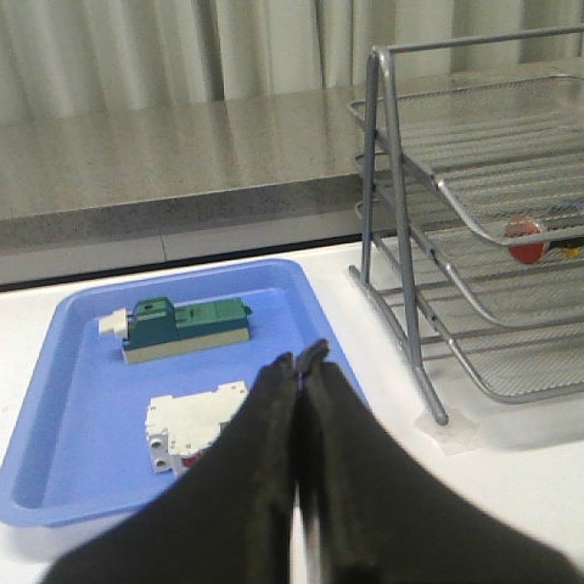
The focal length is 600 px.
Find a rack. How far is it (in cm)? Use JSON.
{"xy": [533, 194], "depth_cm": 47.2}
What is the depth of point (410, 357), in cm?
50.3
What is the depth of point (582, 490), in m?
0.392
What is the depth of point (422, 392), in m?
0.495
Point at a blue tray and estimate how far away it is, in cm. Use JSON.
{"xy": [76, 465], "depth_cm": 44.8}
